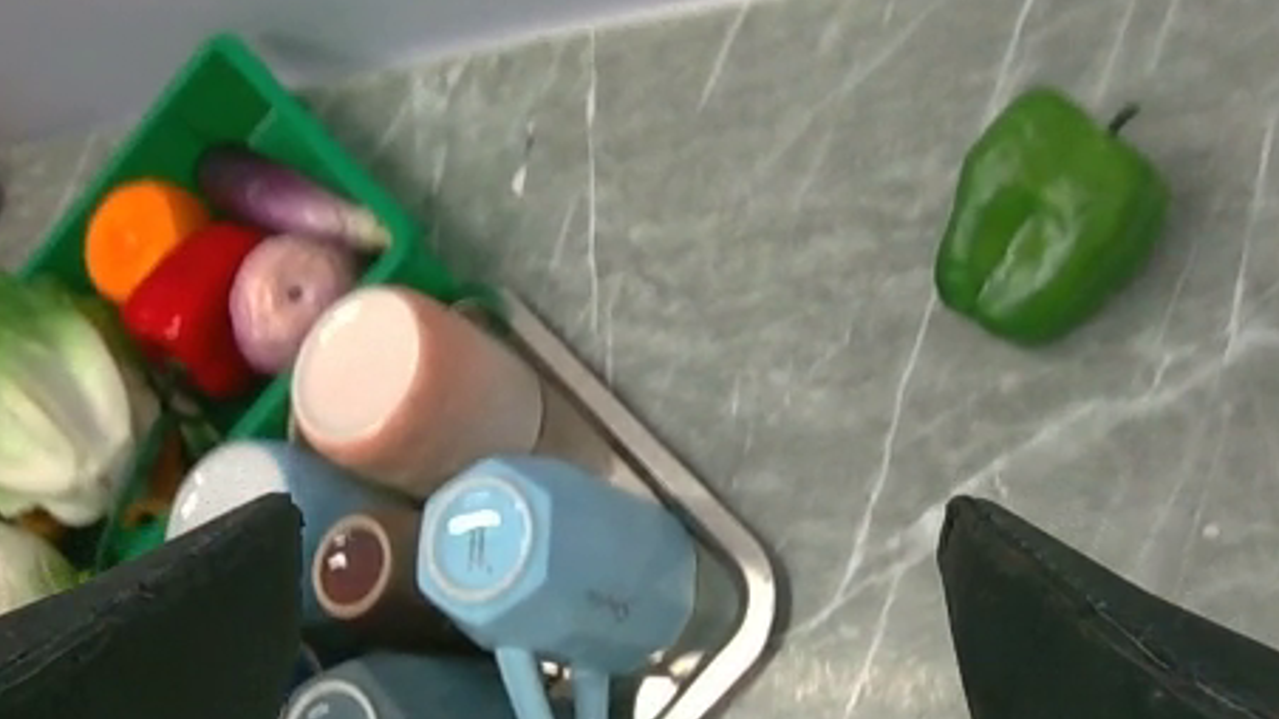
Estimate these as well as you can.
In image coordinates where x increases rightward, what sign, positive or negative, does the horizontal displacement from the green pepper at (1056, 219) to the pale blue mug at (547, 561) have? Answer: Negative
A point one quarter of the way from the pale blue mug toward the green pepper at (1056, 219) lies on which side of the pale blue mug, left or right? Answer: Right
